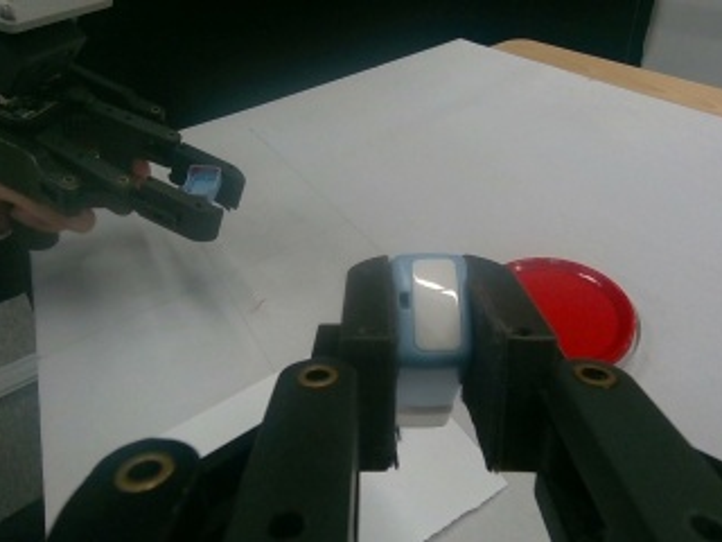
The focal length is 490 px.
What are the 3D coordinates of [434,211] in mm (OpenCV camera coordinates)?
(50, -40, 331)

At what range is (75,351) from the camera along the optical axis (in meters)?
0.278

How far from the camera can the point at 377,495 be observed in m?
0.190

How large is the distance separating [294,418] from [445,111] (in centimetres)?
42.4

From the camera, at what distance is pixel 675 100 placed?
17.25 inches

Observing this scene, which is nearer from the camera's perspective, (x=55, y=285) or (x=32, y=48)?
(x=32, y=48)

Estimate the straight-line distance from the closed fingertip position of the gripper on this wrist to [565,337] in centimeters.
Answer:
13.4

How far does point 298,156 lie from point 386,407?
0.365 meters

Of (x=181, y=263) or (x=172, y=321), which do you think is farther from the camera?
(x=181, y=263)

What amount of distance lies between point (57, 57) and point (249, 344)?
0.162 metres

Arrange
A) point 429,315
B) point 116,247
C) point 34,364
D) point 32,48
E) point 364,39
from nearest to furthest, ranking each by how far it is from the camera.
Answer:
point 429,315 → point 32,48 → point 116,247 → point 364,39 → point 34,364

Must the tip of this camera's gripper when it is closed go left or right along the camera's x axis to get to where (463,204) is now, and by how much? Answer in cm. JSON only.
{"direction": "right", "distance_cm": 5.6}

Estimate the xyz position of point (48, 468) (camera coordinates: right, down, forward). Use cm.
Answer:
(-13.9, 8.8, 22.4)

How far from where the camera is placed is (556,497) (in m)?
0.068

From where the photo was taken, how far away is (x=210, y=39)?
0.627 meters

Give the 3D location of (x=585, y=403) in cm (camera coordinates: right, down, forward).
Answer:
(2.9, 1.7, 6.3)

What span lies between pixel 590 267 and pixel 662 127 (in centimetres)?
18.4

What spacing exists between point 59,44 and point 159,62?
1.407 feet

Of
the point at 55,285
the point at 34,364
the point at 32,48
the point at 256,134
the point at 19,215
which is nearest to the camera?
the point at 32,48

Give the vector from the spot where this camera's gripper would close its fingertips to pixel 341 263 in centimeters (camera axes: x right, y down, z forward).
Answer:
(-2.5, -1.1, 19.2)

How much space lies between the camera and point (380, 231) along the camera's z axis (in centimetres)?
32.2

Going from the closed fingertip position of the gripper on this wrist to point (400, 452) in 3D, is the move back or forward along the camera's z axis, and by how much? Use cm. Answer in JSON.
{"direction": "forward", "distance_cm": 9.1}

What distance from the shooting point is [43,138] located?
0.769ft

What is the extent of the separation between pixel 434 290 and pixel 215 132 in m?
0.435

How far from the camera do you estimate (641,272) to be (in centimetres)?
25.9

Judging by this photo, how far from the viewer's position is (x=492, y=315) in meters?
0.078

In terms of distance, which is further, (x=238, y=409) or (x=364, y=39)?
(x=364, y=39)
